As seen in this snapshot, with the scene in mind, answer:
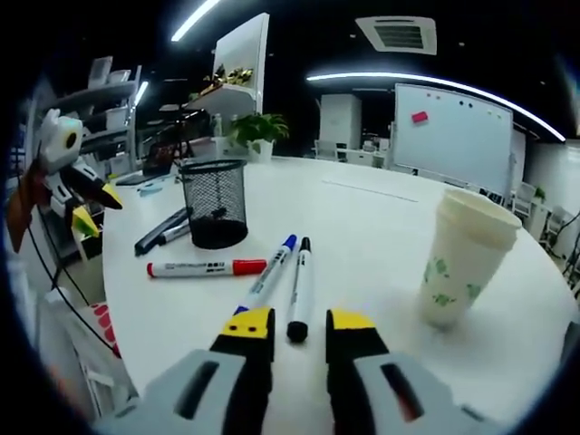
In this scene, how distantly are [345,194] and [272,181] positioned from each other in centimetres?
23.3

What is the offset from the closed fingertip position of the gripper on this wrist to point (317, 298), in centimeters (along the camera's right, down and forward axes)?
(0.5, 1.3, 2.3)

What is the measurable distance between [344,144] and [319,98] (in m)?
1.762

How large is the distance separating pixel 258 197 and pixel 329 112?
5820 mm

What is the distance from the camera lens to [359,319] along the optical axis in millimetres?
86

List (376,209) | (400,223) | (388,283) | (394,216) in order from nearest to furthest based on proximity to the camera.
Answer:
(388,283) < (400,223) < (394,216) < (376,209)

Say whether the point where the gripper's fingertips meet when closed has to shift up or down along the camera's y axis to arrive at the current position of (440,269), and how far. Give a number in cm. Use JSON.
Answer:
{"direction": "up", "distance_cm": 1.9}

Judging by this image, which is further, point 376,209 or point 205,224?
point 376,209

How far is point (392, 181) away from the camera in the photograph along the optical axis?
26.20 inches

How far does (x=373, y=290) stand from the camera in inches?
6.21

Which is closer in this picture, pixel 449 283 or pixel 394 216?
pixel 449 283

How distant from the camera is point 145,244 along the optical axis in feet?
0.623

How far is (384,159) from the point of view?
333.3 centimetres

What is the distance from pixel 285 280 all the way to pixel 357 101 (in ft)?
20.374

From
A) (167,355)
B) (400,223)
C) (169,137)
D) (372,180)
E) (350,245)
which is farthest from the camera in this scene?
(169,137)

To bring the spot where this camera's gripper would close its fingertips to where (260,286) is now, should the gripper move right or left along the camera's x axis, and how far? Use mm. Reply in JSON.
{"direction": "left", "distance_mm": 42}

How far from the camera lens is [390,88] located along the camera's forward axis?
12.505 ft

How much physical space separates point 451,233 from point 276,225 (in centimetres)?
23.2

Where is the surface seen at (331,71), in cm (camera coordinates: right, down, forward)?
(71.5, -317.0, 319.3)

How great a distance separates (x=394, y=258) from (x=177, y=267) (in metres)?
0.240

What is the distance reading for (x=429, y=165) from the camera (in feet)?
3.240

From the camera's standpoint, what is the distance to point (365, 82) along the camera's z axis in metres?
3.945

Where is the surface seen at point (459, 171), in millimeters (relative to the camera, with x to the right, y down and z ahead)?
(1020, -291, 858)

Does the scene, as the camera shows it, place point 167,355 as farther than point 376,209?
No

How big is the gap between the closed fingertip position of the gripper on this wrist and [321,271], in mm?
60

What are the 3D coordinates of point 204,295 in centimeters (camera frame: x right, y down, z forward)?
(-8.2, 6.8, 14.3)

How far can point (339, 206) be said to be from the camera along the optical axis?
0.375 m
